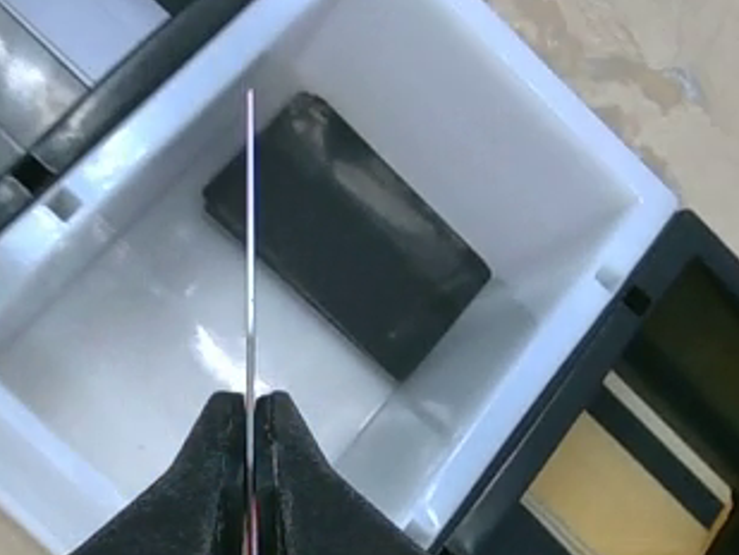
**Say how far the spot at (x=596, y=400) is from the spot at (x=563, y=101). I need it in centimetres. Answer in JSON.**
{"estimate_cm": 11.8}

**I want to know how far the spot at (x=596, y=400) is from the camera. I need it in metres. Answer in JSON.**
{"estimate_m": 0.336}

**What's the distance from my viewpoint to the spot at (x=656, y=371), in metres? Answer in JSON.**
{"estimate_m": 0.326}

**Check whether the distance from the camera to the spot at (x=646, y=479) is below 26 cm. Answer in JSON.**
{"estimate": false}

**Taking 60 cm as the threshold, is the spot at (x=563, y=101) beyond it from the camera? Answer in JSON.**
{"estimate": false}

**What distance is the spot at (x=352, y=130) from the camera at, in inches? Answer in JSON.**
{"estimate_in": 12.6}

